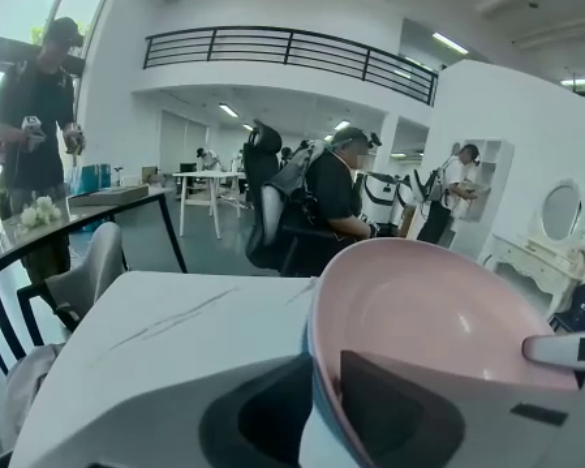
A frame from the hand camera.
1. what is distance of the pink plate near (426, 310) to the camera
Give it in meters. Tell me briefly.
Maybe 0.15 meters.
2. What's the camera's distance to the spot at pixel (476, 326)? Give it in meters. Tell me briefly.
That's 0.12 meters.
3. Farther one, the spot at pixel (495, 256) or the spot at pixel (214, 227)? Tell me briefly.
The spot at pixel (214, 227), I'd say.
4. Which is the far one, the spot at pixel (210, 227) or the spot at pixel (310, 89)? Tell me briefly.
The spot at pixel (310, 89) is further away.
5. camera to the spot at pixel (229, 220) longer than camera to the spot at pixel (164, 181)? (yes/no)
no
